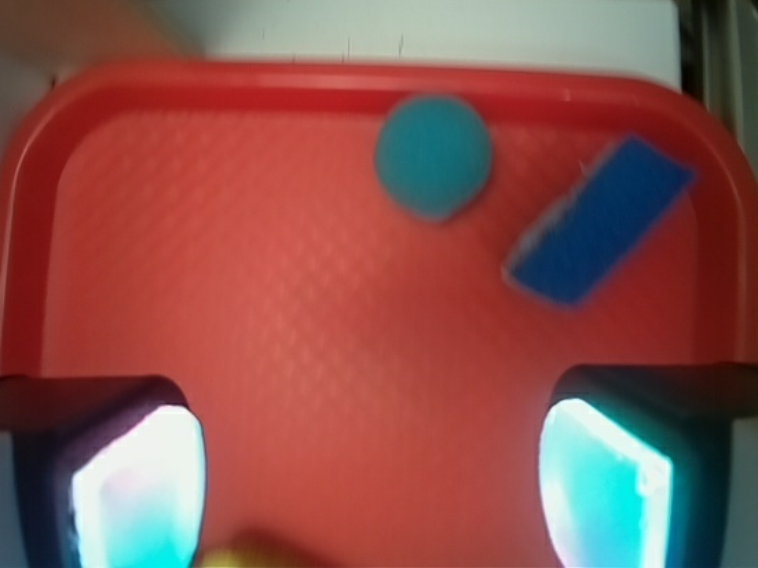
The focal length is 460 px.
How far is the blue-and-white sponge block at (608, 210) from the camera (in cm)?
17.2
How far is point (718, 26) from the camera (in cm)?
17.5
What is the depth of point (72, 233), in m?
0.193
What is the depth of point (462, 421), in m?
0.175
